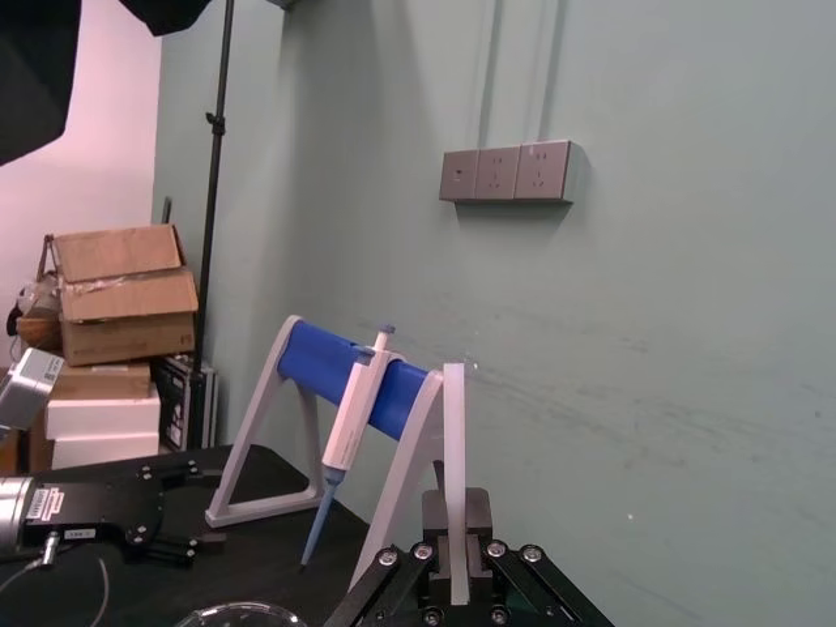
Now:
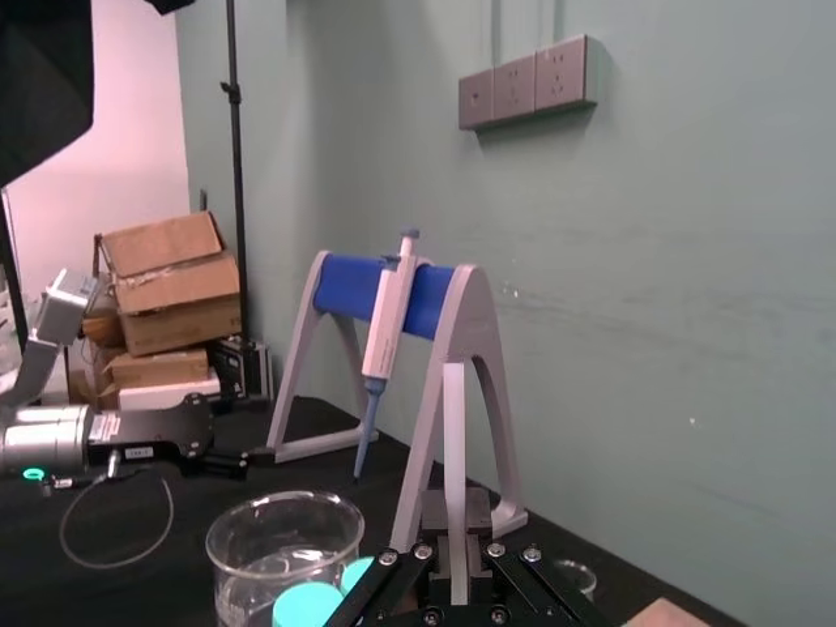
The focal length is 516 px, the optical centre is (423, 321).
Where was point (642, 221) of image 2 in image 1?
[603, 321]
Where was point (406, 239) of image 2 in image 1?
[382, 334]
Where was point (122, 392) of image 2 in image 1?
[51, 403]
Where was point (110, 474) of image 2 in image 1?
[45, 561]
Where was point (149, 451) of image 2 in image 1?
[91, 532]
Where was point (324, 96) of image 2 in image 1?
[309, 135]
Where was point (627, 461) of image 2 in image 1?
[565, 547]
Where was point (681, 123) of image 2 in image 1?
[647, 238]
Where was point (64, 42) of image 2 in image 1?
[46, 47]
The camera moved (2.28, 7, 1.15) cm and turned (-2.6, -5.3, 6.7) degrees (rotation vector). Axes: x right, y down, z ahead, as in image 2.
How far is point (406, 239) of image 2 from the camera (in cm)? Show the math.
Same point in image 1: (382, 334)
Lens distortion: small
With the camera's turn undone = (382, 334) rotated by (2.6, 5.3, -6.7) degrees = (430, 313)
Shift in y = 313 - 239 = 74 px
Pixels from centre = 313 - 321 = -8 px
Depth = (focal length · move down - pixels from centre · move ahead) / shift = (516 · 7 - (-8) · 1.15) / 74 = (3612 - (-9.2)) / 74 = 3621.2 / 74 = 48.9 cm
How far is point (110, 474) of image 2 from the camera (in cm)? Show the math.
Same point in image 1: (45, 561)
Lens distortion: small
With the camera's turn undone = (45, 561) rotated by (2.6, 5.3, -6.7) degrees = (147, 557)
Shift in y = 557 - 474 = 83 px
Pixels from centre = 557 - 321 = 236 px
Depth = (focal length · move down - pixels from centre · move ahead) / shift = (516 · 7 - 236 · 1.15) / 83 = (3612 - 271.4) / 83 = 3340.6 / 83 = 40.2 cm
